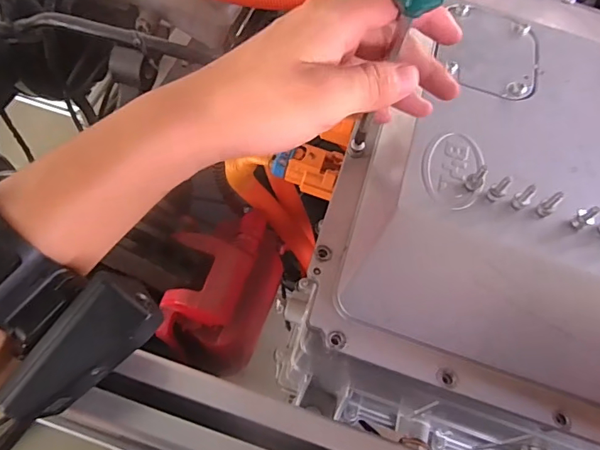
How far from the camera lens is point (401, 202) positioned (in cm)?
27.4

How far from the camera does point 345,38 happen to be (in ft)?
0.70

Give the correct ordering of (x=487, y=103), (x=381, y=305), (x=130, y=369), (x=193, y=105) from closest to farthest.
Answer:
(x=193, y=105)
(x=130, y=369)
(x=381, y=305)
(x=487, y=103)

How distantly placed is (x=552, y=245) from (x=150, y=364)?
9.31 inches

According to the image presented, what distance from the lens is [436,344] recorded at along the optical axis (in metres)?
0.25

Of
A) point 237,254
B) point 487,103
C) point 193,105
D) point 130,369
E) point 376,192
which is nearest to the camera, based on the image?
point 193,105

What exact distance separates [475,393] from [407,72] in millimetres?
166

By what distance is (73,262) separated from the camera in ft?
0.69

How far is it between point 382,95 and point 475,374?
151mm

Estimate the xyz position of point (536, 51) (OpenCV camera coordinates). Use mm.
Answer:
(182, -134, 366)

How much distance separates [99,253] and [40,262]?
0.094 ft

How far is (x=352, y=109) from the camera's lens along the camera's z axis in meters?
0.21

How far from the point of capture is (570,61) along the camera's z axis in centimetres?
36.3

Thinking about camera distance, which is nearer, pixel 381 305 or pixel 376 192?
pixel 381 305

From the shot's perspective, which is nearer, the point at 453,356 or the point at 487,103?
the point at 453,356

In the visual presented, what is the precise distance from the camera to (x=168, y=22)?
1.907ft

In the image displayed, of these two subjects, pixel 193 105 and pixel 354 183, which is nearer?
pixel 193 105

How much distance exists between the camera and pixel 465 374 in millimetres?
246

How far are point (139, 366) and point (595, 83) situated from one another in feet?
1.22

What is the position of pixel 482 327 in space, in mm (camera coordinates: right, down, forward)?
(99, 55, 256)

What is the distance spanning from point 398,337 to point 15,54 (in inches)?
22.28

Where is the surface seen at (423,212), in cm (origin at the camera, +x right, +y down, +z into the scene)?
(7.1, -0.7, 27.4)

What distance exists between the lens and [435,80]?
0.862 ft
